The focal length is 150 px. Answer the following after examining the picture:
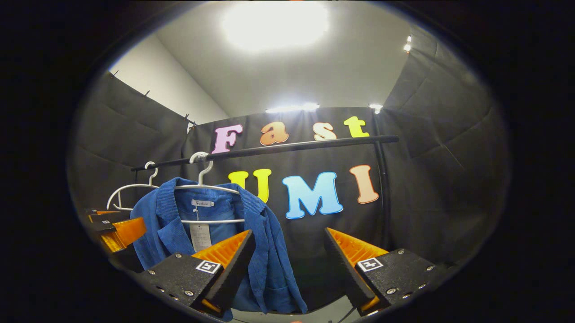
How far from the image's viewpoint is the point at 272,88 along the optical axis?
7.221ft

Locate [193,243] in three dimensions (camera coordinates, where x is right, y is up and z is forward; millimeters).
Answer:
(-223, -209, 236)

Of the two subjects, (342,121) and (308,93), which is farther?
(308,93)

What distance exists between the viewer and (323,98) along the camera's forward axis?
2.425 meters

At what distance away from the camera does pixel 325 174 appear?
0.883 m

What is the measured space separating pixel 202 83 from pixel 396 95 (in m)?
2.806

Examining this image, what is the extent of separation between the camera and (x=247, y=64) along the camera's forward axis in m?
1.633

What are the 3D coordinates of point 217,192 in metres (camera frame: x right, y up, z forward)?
(-0.176, -0.076, 0.319)

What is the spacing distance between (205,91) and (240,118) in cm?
180.7

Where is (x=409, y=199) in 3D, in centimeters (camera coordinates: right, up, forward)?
(63.9, -20.8, 53.7)

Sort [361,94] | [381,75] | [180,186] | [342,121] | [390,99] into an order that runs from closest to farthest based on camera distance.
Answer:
[180,186]
[390,99]
[342,121]
[381,75]
[361,94]

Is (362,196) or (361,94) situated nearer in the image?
(362,196)

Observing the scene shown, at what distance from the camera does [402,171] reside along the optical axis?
649 mm

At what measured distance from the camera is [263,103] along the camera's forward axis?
2.594 metres

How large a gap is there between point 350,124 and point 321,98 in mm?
1763

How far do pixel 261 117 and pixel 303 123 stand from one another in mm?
367

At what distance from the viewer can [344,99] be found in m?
2.383

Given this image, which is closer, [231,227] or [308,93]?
[231,227]

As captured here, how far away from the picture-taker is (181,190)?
254mm

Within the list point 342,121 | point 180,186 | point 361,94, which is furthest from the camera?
point 361,94

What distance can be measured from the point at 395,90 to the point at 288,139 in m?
0.893

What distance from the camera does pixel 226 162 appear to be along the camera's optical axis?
3.373 ft

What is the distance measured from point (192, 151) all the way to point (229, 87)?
176.2cm
